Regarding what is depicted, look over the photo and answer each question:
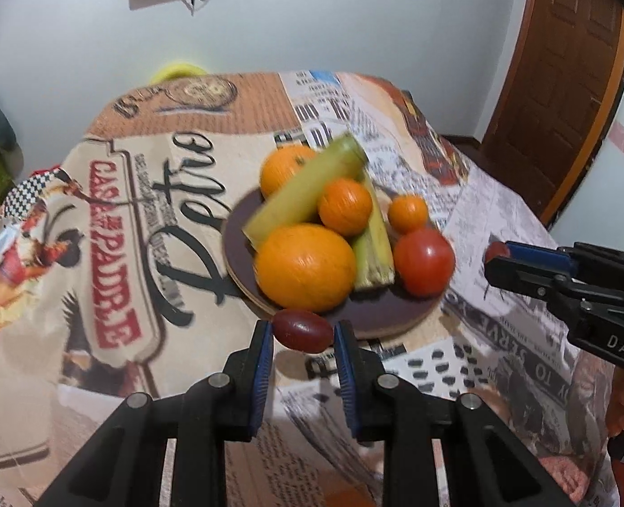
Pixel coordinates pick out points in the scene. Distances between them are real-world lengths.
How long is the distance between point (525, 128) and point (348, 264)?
2136mm

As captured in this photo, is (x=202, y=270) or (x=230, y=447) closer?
(x=230, y=447)

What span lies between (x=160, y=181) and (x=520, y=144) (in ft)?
7.219

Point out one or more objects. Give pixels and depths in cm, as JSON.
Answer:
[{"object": "plate", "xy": [237, 243], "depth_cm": 20.8}, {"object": "dark red grape", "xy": [303, 331], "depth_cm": 11.5}, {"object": "tomato", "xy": [424, 261], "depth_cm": 17.5}]

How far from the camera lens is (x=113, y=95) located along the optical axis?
0.809 m

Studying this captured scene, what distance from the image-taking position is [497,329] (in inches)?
7.82

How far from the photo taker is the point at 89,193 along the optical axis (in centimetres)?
23.1

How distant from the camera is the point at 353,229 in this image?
0.593 ft

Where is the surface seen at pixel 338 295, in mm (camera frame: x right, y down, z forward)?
(16, 26, 165)

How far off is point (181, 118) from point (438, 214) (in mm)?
366

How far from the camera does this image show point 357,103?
0.427 metres

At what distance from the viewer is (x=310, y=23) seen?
0.918 meters

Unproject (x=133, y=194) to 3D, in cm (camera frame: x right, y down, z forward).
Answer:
(-19.9, -6.7, 25.7)

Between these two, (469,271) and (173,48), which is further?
(173,48)

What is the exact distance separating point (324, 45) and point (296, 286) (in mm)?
1324

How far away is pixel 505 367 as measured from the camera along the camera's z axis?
0.174 metres

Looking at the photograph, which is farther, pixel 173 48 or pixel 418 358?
pixel 173 48

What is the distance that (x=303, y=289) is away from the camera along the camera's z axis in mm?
154
